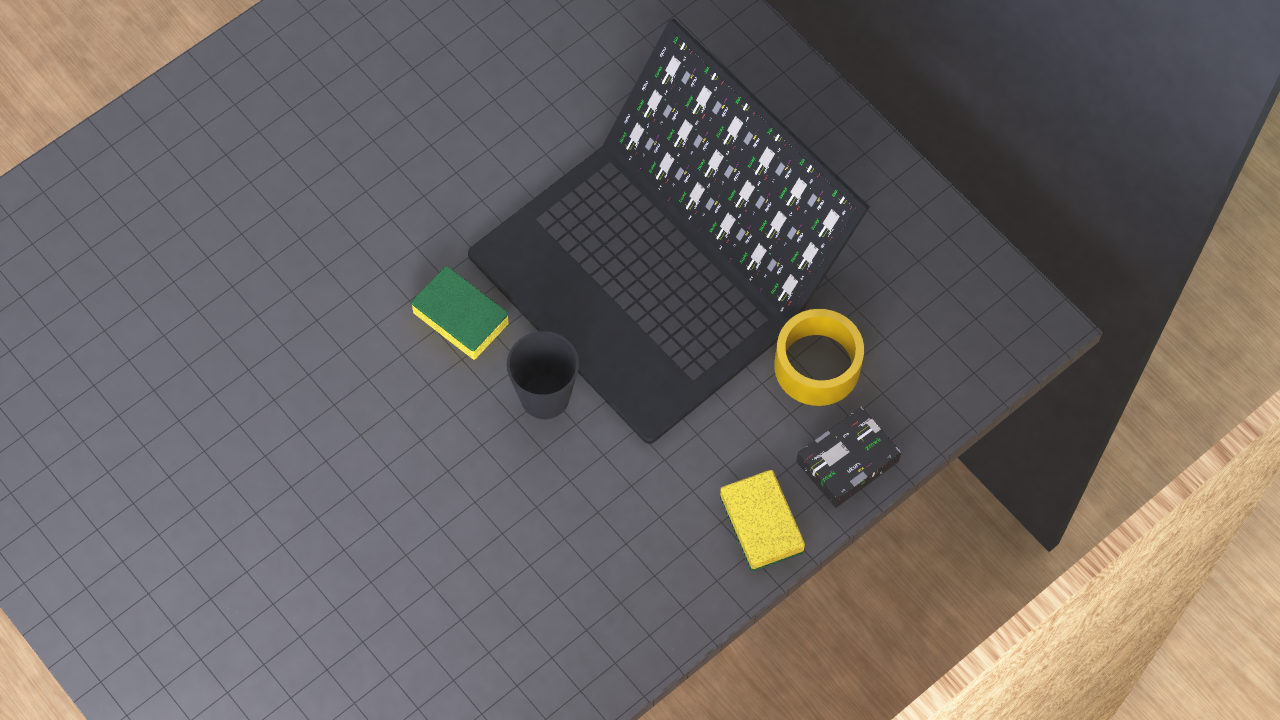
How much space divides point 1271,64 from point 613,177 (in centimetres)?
76.8

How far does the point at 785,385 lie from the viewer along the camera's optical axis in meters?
2.61

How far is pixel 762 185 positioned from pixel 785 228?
53mm

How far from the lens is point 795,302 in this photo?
2625 mm

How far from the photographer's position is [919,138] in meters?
3.00

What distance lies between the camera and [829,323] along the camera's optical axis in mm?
2623

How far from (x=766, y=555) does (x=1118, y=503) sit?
3.817 ft

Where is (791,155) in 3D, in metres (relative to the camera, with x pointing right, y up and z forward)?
(0.161, 0.218, 2.566)

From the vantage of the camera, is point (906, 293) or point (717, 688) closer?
point (906, 293)

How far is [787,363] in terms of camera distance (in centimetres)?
258.8

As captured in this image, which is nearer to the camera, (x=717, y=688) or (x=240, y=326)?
(x=240, y=326)

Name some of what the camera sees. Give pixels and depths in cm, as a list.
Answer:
- sponge (460,312): 263.2 cm

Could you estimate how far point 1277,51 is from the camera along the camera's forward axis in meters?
2.26

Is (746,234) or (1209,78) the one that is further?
(746,234)

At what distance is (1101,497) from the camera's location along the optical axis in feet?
11.62

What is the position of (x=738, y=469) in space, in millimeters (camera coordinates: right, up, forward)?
(106, -118, 2589)

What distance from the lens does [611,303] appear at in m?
2.65

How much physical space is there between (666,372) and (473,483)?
242 millimetres
